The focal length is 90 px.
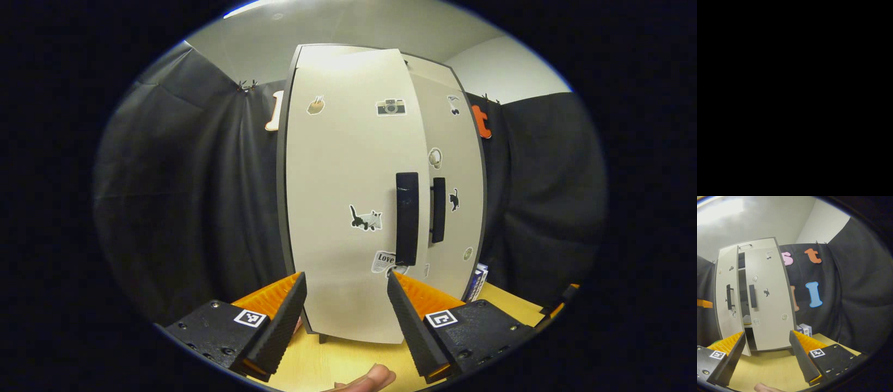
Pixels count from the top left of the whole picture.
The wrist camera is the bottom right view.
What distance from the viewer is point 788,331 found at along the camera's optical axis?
493mm

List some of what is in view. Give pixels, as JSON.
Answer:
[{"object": "wooden table", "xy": [771, 370]}]

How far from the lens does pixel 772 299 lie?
0.50m

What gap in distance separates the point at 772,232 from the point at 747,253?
1861 millimetres

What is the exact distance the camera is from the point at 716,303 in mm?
418

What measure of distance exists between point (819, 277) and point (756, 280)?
0.79 meters

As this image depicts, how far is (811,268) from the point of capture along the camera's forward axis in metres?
1.04

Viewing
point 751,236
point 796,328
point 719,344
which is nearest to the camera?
point 719,344

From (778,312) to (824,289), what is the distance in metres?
0.72

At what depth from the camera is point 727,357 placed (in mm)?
43

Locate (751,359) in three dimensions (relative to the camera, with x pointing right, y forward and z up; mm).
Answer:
(-256, 397, -543)

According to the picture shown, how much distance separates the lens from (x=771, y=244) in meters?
0.60

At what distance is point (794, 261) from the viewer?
1.02 meters

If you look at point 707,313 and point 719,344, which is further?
point 707,313

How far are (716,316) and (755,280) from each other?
1.349 ft

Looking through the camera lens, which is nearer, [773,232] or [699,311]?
[699,311]

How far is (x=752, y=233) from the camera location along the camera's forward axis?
1.44m

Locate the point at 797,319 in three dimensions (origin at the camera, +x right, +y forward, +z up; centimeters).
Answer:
(4.5, 93.7, -32.3)
